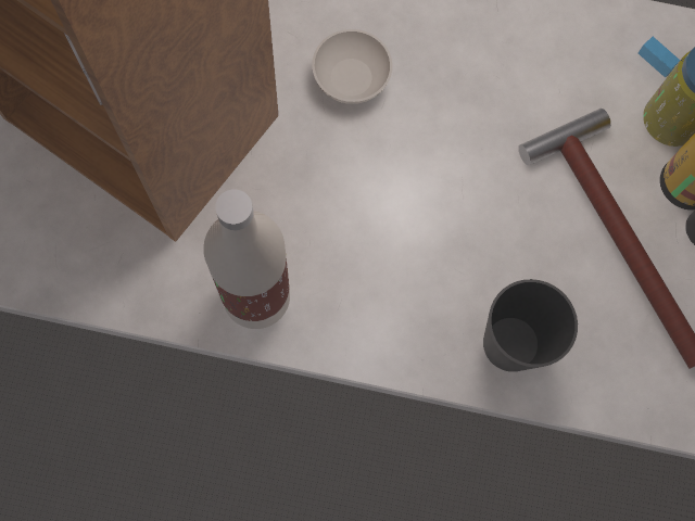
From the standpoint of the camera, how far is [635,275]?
105.6cm

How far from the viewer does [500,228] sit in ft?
3.551

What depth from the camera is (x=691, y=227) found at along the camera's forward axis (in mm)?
1069

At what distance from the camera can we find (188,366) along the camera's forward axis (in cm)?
195.6

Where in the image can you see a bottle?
(248, 262)

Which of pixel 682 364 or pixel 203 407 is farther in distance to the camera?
pixel 203 407

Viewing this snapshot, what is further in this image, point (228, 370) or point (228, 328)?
point (228, 370)

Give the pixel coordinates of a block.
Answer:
[658,56]

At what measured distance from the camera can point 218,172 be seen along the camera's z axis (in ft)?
3.435

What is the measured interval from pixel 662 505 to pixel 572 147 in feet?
3.627

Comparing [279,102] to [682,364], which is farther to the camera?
[279,102]

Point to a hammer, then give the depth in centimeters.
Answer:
[614,219], 106.4 centimeters

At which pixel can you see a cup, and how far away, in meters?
[529,326], 1.047 meters

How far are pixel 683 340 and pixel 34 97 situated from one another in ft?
2.606

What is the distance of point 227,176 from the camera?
3.555 ft

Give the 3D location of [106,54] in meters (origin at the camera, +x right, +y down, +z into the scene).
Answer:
(-0.174, -0.149, 0.673)

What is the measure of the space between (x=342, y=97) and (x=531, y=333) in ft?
1.167

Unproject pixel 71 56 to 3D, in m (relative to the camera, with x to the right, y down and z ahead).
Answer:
(-0.257, -0.189, 0.868)

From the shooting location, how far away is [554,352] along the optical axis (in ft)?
3.185

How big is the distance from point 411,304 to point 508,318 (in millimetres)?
111

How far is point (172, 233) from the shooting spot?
40.81 inches
